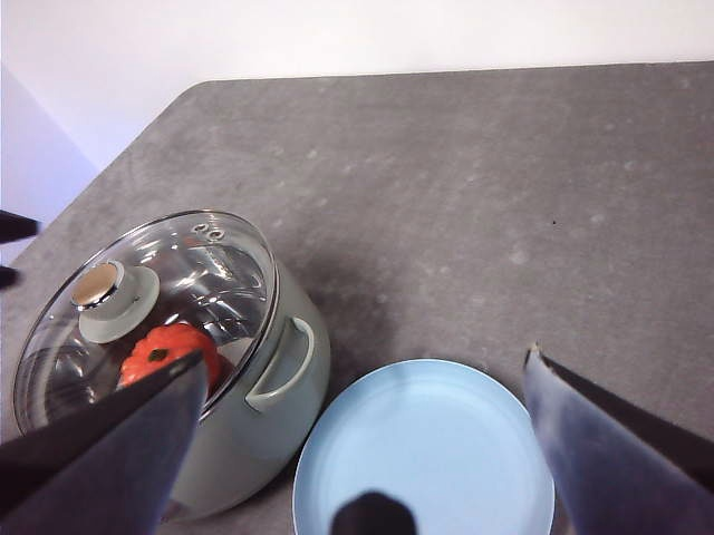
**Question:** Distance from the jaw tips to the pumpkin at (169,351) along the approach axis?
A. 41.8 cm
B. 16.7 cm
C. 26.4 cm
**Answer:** C

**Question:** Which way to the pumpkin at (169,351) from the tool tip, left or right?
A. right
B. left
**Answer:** B

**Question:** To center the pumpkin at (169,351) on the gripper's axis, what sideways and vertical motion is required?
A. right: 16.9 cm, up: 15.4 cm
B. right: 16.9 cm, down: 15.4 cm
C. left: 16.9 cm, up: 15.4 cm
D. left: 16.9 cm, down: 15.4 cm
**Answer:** D

